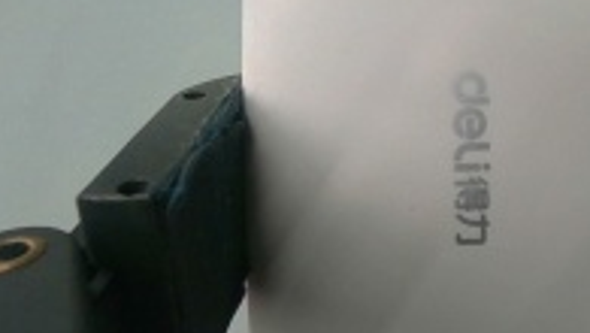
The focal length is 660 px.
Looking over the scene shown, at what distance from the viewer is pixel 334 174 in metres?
0.095

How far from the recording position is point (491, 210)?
0.293ft

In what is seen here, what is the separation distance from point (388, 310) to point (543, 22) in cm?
4.6

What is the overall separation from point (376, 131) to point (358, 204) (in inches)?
0.42

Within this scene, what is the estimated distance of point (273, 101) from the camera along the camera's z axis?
0.319ft

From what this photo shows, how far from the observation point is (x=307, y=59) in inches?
3.76

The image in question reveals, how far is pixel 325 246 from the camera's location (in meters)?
0.096

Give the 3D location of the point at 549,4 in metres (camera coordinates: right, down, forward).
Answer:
(0.035, -0.023, 0.086)

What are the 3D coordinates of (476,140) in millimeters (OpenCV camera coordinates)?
(25, -4, 89)

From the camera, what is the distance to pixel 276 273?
9.8 cm

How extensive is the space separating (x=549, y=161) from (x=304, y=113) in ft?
0.117

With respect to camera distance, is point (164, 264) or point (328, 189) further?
point (328, 189)

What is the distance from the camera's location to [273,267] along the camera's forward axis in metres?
0.098

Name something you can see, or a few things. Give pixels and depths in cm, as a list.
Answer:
- eraser (467, 164): 9.0 cm

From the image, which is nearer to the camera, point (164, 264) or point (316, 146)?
point (164, 264)

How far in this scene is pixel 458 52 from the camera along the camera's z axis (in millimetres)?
89

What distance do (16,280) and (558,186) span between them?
66 mm
